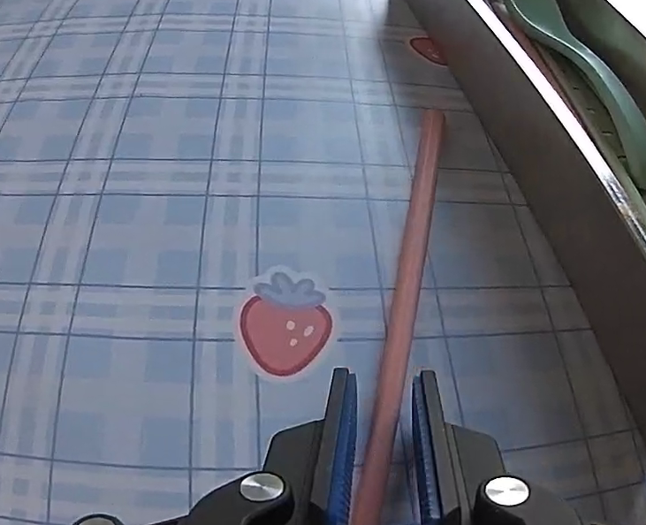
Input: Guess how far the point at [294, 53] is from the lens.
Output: 221 mm
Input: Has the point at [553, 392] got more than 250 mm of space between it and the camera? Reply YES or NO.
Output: NO
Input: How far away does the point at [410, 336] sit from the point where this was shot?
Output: 145 mm
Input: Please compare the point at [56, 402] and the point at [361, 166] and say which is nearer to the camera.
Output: the point at [56, 402]
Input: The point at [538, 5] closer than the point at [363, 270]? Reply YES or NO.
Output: NO
